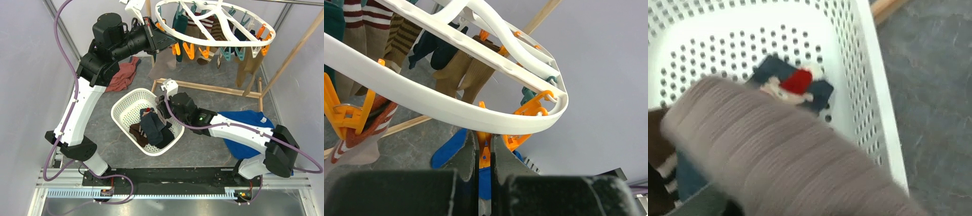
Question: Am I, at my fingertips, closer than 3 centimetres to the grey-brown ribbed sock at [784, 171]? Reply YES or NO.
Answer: NO

